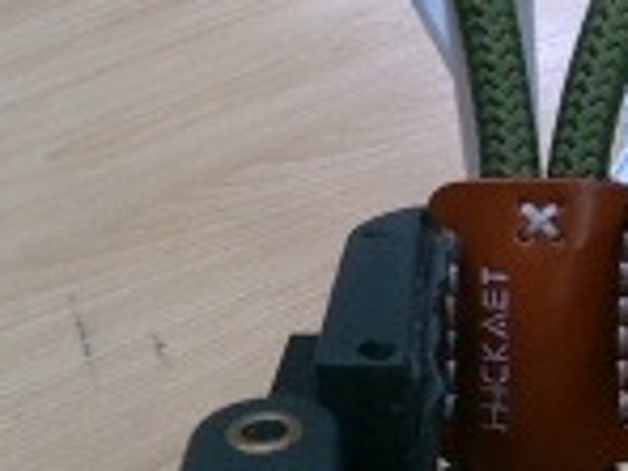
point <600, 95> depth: 9.9 cm
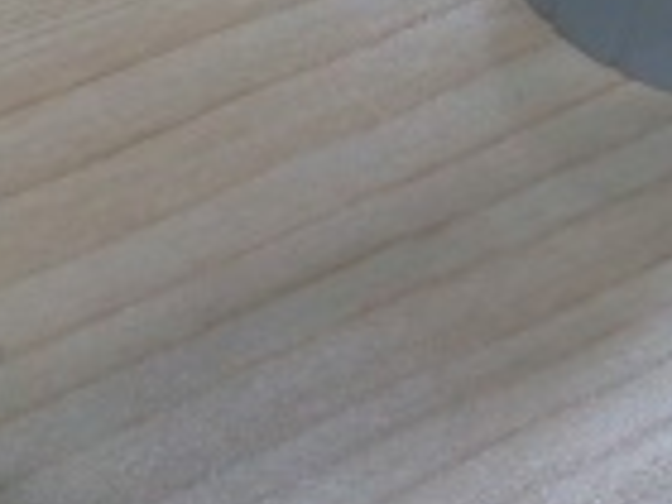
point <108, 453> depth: 10.0 cm
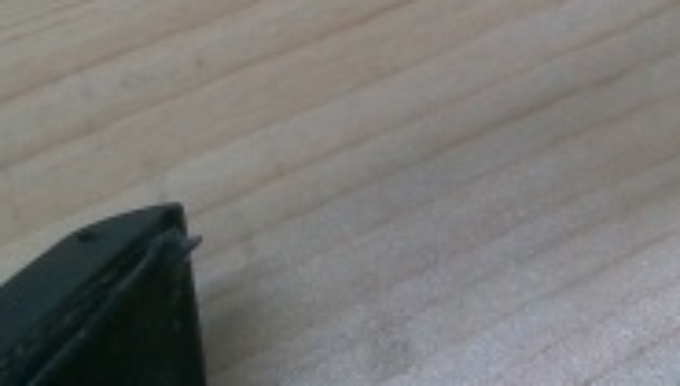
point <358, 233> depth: 10.6 cm
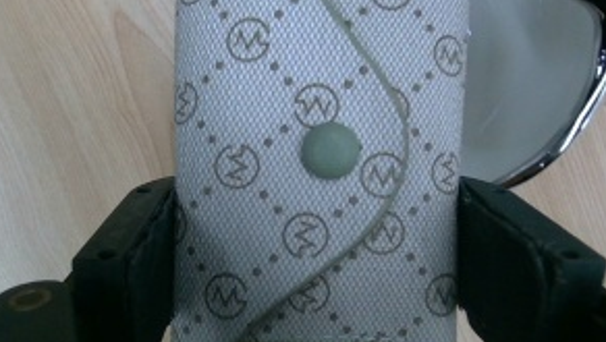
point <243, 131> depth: 8.4 cm
